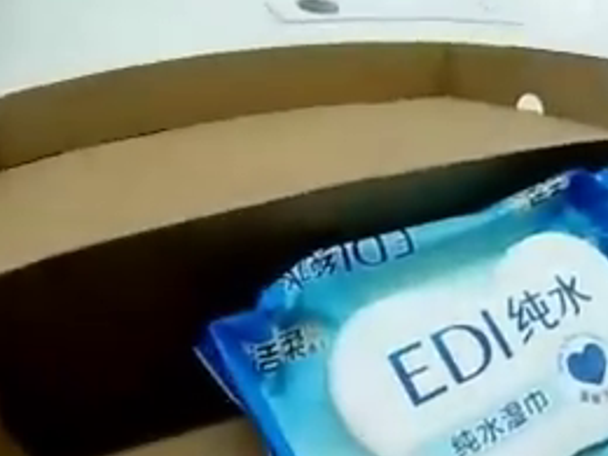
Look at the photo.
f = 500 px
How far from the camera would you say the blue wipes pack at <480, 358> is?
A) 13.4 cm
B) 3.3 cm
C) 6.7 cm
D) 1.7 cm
A
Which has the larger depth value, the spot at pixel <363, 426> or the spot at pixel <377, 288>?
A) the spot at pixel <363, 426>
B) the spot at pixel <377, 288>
B
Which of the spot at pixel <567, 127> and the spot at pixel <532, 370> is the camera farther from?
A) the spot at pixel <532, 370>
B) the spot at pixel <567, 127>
B
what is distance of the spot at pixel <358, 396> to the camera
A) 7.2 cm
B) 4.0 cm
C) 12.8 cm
C
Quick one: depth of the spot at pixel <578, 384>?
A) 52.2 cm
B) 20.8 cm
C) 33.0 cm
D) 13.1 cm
D
